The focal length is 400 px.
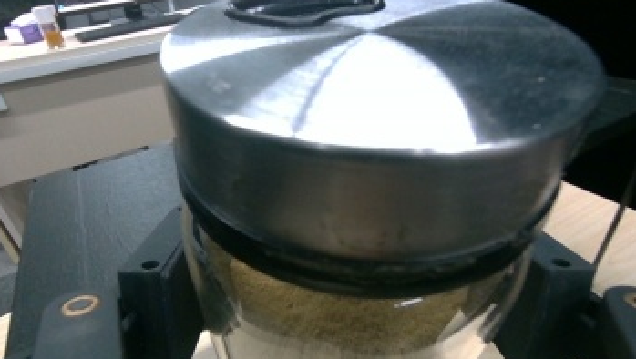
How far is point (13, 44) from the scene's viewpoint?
5.264 feet

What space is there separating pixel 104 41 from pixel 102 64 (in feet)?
0.38

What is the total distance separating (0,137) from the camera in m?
1.38

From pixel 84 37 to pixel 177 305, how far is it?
5.565 ft

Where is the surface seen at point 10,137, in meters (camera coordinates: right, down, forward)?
(-1.109, -0.151, 1.383)

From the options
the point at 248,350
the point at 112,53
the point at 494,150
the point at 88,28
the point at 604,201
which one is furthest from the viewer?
the point at 88,28

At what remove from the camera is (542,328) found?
7.3 centimetres

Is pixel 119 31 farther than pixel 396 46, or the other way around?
pixel 119 31

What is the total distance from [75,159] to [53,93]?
25.5 cm

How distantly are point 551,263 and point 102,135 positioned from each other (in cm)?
164.7

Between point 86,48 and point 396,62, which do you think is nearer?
point 396,62

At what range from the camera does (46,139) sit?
1415 millimetres

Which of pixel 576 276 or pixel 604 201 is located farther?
pixel 604 201

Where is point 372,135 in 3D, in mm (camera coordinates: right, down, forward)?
(6, -5, 42)

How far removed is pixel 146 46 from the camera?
4.543 ft

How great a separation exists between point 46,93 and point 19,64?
11.9cm

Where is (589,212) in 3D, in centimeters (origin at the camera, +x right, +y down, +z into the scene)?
(36.8, 4.5, 54.5)

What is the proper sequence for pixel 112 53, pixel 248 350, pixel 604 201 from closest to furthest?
pixel 248 350
pixel 604 201
pixel 112 53

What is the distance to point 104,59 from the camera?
4.464 feet

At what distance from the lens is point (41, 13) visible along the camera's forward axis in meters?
1.46

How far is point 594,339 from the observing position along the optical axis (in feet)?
0.22

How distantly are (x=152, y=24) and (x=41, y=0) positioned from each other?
0.73 metres

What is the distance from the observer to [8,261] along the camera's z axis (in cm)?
157.8
